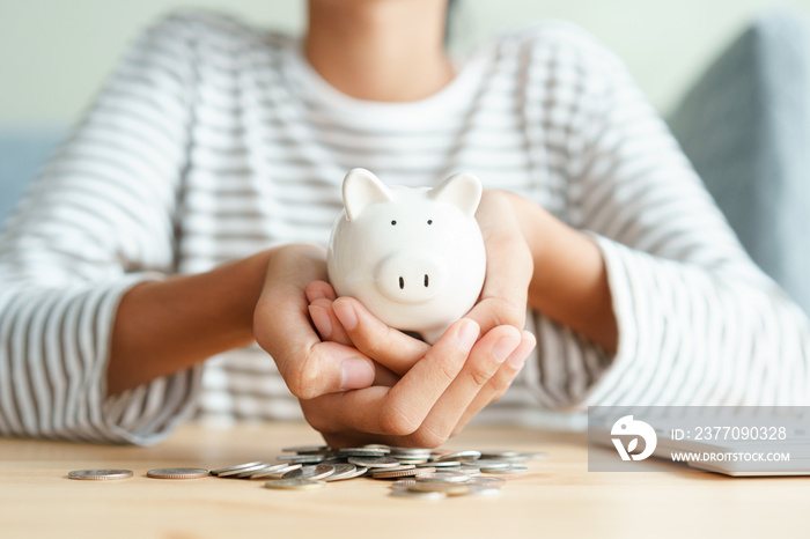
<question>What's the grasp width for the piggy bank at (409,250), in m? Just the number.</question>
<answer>0.067</answer>
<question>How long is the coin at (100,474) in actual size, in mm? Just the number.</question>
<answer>24</answer>
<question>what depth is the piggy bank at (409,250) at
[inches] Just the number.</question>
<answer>17.8</answer>
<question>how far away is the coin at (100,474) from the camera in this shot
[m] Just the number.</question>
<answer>0.445</answer>
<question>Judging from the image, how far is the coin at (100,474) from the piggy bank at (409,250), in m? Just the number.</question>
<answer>0.147</answer>
